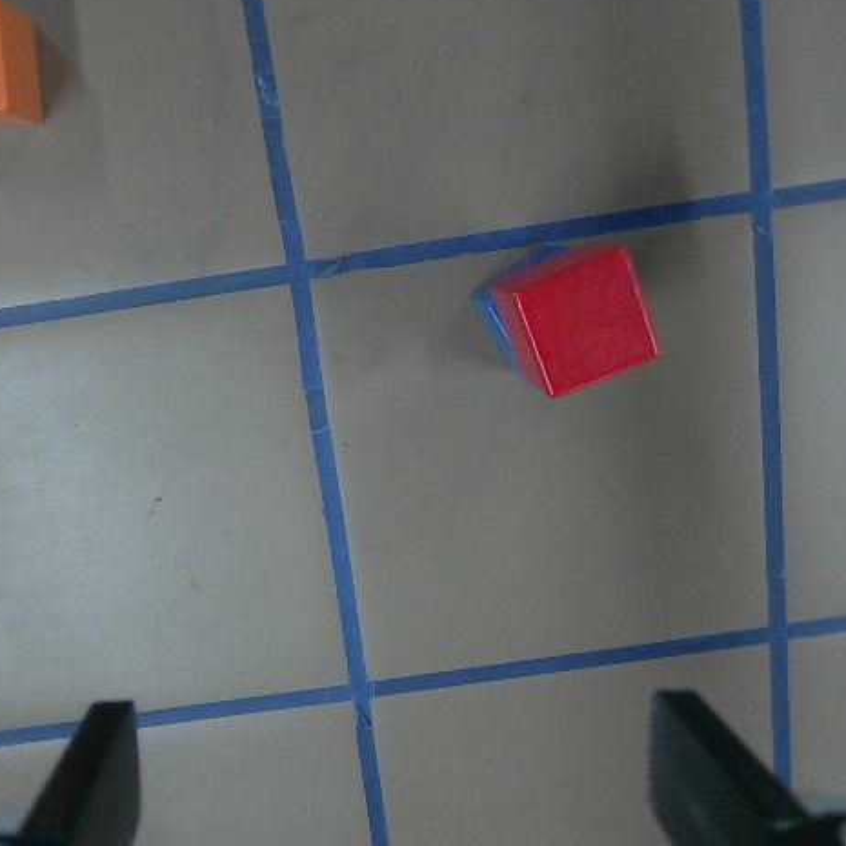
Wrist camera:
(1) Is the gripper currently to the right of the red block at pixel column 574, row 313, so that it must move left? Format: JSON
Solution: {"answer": false}
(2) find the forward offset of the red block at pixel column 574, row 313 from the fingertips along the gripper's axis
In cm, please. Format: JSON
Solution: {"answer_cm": 19.0}
